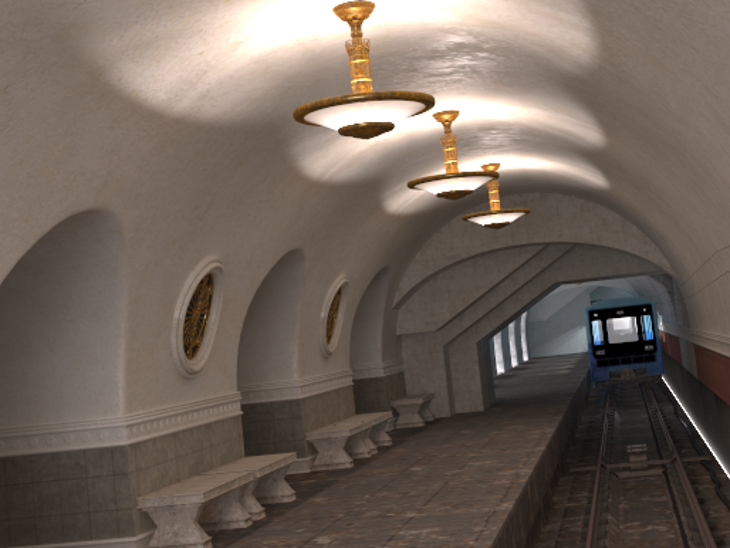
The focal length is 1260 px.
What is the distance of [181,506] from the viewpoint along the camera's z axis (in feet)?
36.3

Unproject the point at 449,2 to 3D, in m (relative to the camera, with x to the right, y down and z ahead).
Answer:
(0.60, -1.92, 8.77)

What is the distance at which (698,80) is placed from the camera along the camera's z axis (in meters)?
7.47

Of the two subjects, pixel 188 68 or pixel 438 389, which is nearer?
pixel 188 68

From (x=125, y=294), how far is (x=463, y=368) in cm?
1533

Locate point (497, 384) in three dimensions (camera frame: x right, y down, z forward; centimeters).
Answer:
(385, 318, 3653)

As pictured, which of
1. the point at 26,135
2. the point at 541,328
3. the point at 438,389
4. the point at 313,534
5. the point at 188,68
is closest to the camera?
the point at 26,135

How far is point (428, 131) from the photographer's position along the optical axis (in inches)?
574

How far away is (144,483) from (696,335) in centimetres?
1280

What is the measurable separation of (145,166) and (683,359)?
65.8ft

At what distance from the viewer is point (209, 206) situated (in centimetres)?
1180

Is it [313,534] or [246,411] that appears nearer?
[313,534]

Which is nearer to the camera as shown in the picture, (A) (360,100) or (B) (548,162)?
(A) (360,100)

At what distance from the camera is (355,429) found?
56.6ft

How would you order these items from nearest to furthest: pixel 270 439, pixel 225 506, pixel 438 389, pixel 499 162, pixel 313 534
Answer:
1. pixel 313 534
2. pixel 225 506
3. pixel 270 439
4. pixel 499 162
5. pixel 438 389

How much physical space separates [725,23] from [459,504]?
7.15m

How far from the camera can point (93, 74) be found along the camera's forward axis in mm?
8062

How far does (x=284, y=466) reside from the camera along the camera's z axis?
45.6 ft

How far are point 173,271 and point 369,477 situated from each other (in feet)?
15.5

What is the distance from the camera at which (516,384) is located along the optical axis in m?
35.3

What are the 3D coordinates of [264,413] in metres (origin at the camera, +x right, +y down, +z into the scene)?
(-1.33, 1.86, 17.02)

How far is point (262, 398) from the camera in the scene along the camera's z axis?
55.9ft

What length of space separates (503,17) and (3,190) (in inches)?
144
